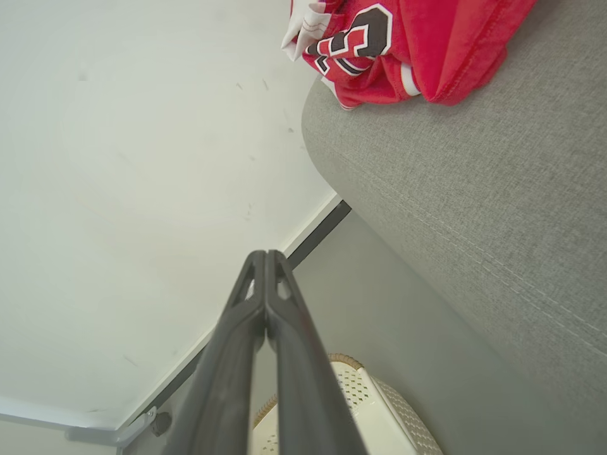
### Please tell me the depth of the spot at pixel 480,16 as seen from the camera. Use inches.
7.4 in

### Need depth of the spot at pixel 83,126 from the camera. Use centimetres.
50.4 cm

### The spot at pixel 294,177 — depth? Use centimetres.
66.8 cm

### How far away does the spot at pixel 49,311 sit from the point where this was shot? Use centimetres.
65.6 cm

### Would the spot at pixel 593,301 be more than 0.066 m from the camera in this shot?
yes

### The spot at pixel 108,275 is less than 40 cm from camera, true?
no

